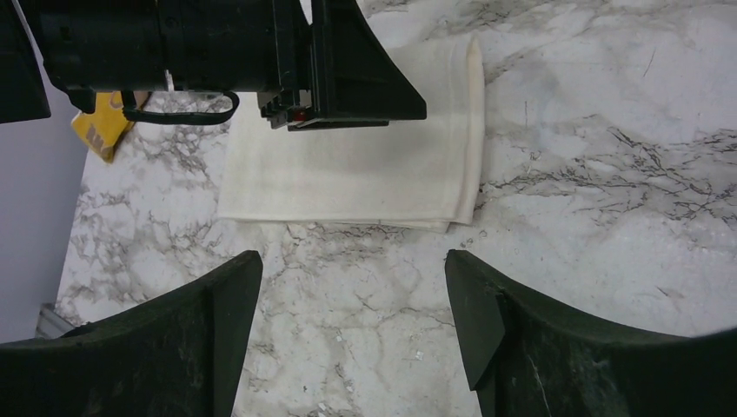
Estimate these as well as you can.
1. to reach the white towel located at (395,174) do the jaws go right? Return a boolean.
True
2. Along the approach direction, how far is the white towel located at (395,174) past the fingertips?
The white towel located at (395,174) is 6.6 in ahead.
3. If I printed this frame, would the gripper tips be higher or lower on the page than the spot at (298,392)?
The gripper tips are higher in the frame.
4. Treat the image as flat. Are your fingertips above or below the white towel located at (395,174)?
In the image, the fingertips are below the white towel located at (395,174).
